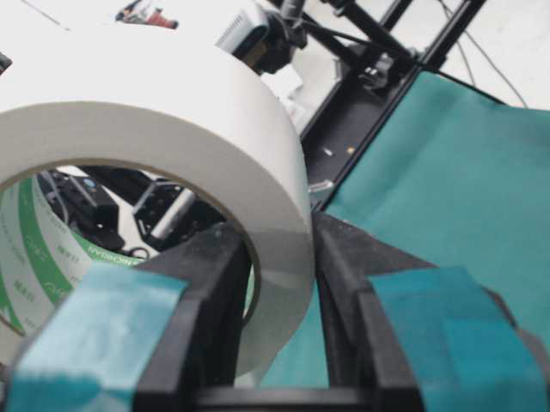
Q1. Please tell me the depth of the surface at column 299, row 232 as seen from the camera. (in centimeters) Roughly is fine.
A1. 13 cm

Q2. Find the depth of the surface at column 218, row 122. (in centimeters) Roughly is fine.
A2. 11 cm

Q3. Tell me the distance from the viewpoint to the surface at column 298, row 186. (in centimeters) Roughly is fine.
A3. 14 cm

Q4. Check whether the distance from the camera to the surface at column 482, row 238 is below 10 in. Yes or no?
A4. No

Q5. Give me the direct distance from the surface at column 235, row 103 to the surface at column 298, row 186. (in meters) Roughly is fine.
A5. 0.03 m

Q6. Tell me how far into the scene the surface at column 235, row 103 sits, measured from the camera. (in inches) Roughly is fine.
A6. 5 in

